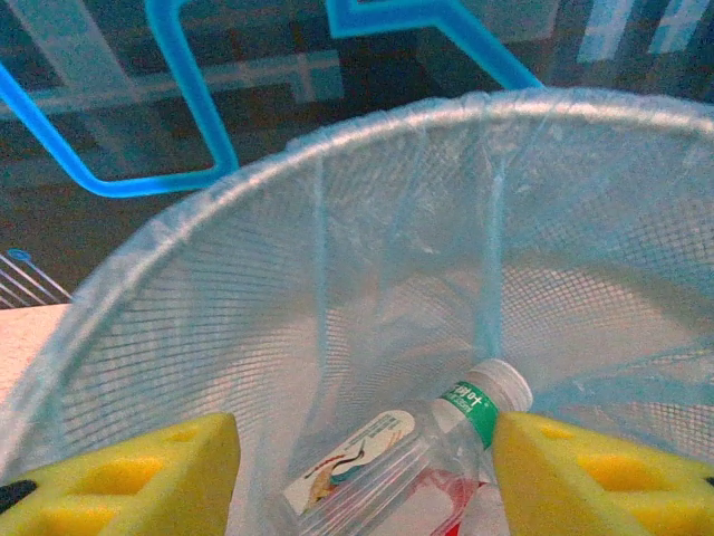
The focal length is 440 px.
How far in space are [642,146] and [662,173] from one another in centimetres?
1.8

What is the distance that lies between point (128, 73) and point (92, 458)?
271mm

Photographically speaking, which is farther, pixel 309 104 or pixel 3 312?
pixel 3 312

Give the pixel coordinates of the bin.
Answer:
(223,279)

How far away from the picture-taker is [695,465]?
67mm

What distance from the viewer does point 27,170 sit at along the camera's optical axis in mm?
329

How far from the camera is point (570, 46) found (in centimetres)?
26.5

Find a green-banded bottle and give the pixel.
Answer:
(379, 447)

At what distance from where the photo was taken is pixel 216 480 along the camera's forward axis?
8.1cm

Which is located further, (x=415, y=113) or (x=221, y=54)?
(x=221, y=54)

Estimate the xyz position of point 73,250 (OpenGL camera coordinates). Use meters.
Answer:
(-0.269, 0.021, -0.407)

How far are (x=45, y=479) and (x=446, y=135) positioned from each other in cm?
14.5

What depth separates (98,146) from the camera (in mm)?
313

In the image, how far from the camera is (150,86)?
277 mm

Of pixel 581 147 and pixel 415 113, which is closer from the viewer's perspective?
pixel 415 113

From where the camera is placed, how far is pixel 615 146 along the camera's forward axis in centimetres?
17.4

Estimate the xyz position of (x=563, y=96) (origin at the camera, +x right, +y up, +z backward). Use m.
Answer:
(0.077, 0.066, -0.162)

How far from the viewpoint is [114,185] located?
13.56 inches

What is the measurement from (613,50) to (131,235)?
39.8cm
